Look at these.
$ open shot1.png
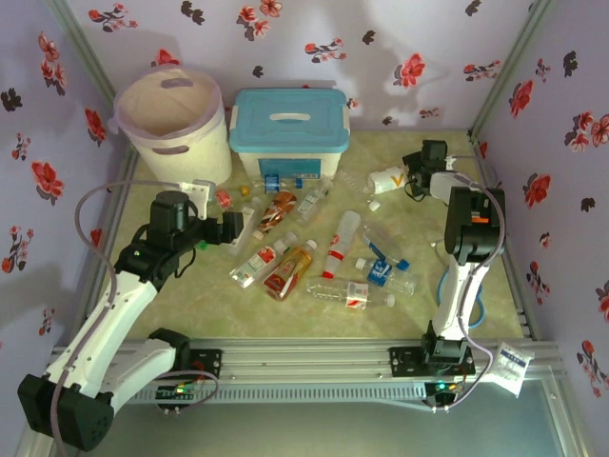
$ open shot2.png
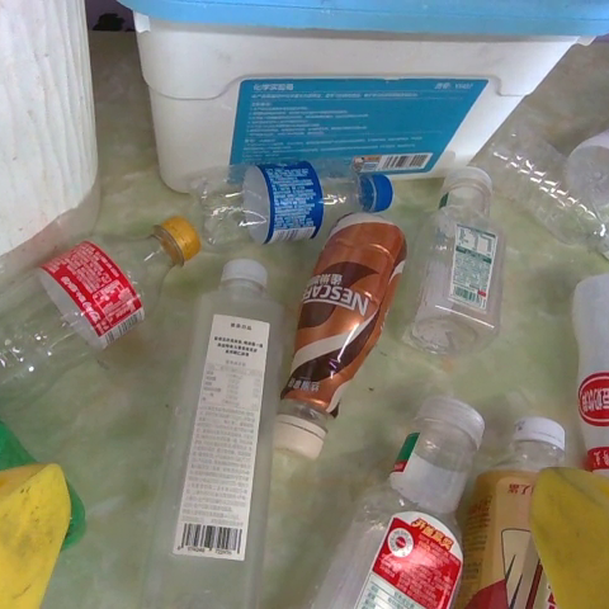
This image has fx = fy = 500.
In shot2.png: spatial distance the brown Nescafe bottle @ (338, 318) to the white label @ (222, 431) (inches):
4.0
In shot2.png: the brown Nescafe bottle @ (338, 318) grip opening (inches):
1.9
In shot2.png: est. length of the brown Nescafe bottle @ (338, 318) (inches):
6.4
